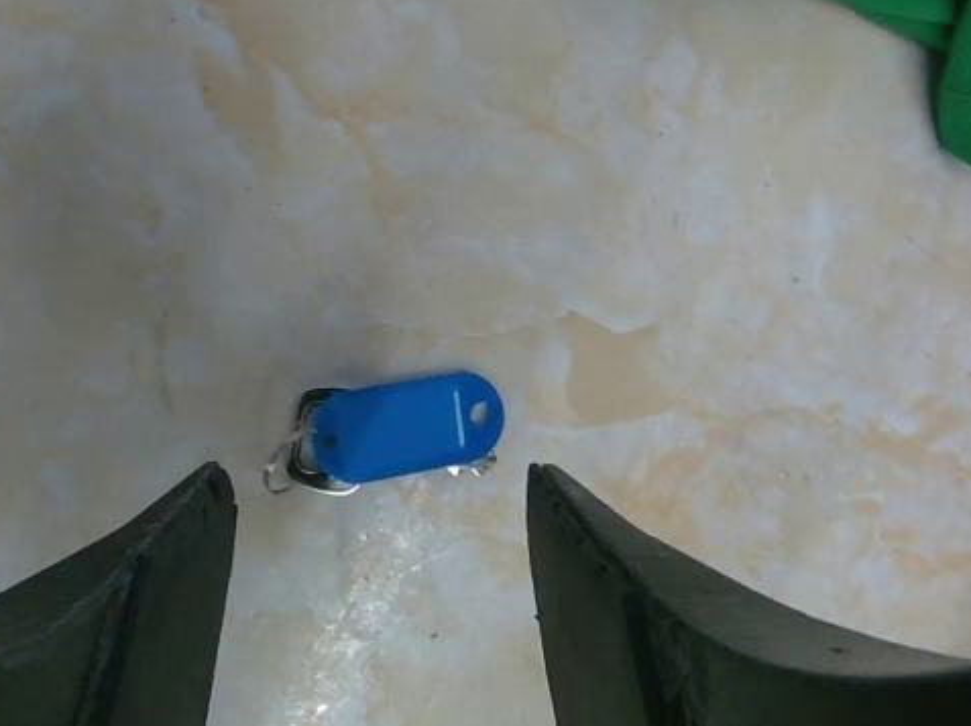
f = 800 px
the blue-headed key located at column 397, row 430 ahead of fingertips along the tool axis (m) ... 0.029
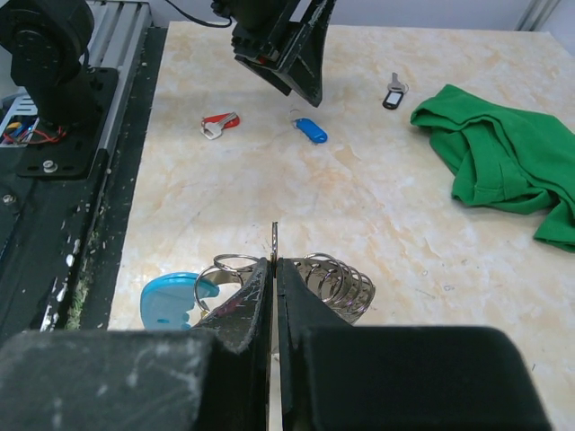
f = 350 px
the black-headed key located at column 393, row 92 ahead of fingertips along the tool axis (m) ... 0.388
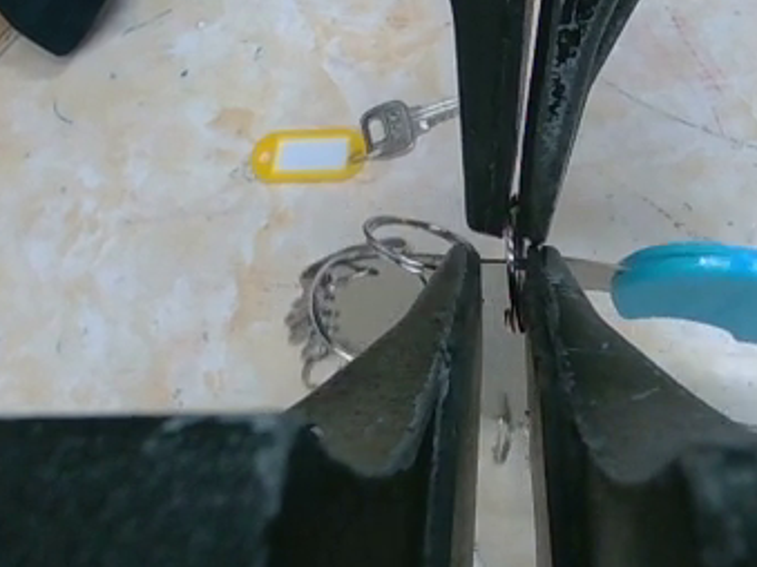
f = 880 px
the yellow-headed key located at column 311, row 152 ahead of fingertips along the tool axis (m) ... 0.144
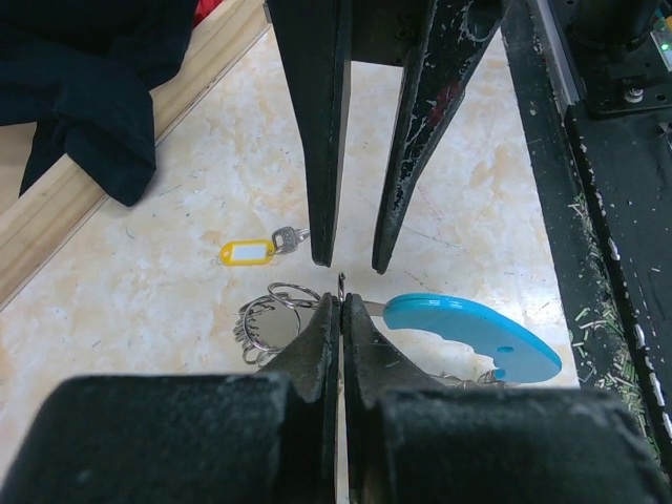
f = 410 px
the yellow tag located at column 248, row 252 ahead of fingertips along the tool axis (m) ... 0.142
